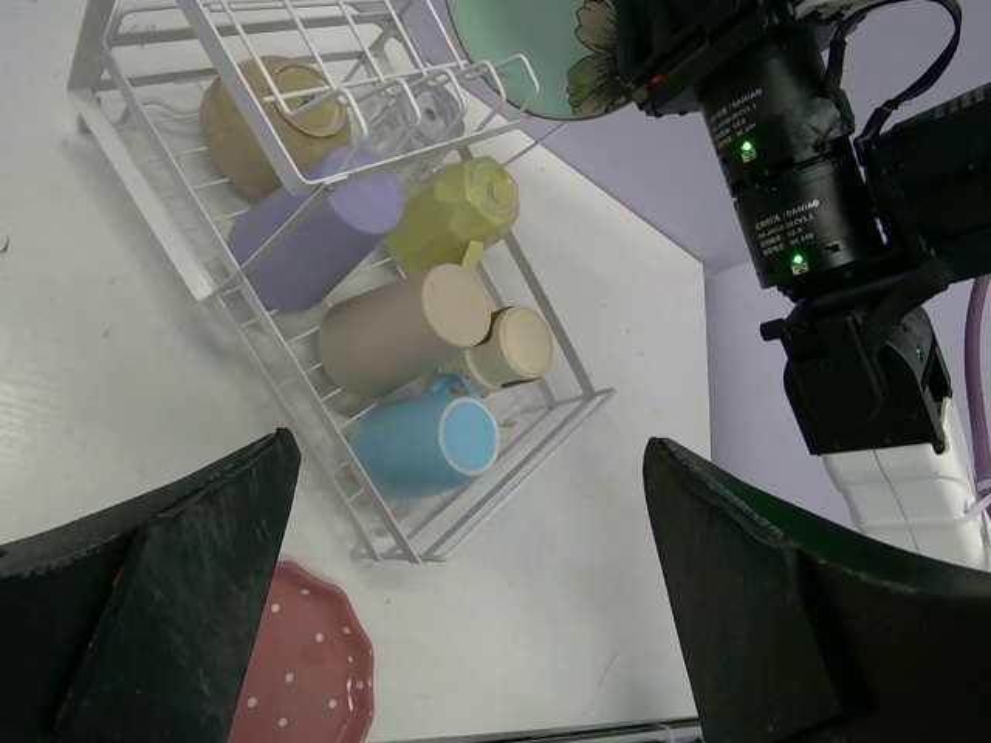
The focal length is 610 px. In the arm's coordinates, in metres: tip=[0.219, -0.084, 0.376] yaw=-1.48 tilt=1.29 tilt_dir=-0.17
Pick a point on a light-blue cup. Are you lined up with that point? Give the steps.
Light-blue cup: at (425, 445)
Spot straight below the gripper: (121, 518)
Error right in the picture ≈ 0.153 m
Error up in the picture ≈ 0.054 m
Picture right, in the arm's axes = (cos(yaw), sin(yaw)) = (cos(-1.48), sin(-1.48)) = (0.091, -0.996)
Picture up, in the arm's axes = (-sin(yaw), cos(yaw)) = (0.996, 0.091)
Move = error right × picture right + error up × picture up = 0.153 × (0.091, -0.996) + 0.054 × (0.996, 0.091) = (0.068, -0.147) m
Goal = tip + move = (0.219, -0.084) + (0.068, -0.147) = (0.287, -0.231) m
Distance to move = √(0.068² + (-0.147)²) = 0.162 m
Lined up (within 0.02 m)? 0.162 ≥ 0.02, so no
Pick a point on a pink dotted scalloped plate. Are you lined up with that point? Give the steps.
Pink dotted scalloped plate: at (307, 680)
Spot straight below the gripper: (121, 518)
Error right in the picture ≈ 0.143 m
Error up in the picture ≈ -0.112 m
Picture right, in the arm's axes = (cos(yaw), sin(yaw)) = (cos(-1.48), sin(-1.48)) = (0.091, -0.996)
Picture up, in the arm's axes = (-sin(yaw), cos(yaw)) = (0.996, 0.091)
Move = error right × picture right + error up × picture up = 0.143 × (0.091, -0.996) + (-0.112) × (0.996, 0.091) = (-0.099, -0.153) m
Goal = tip + move = (0.219, -0.084) + (-0.099, -0.153) = (0.120, -0.237) m
Distance to move = √((-0.099)² + (-0.153)²) = 0.182 m
Lined up (within 0.02 m)? 0.182 ≥ 0.02, so no
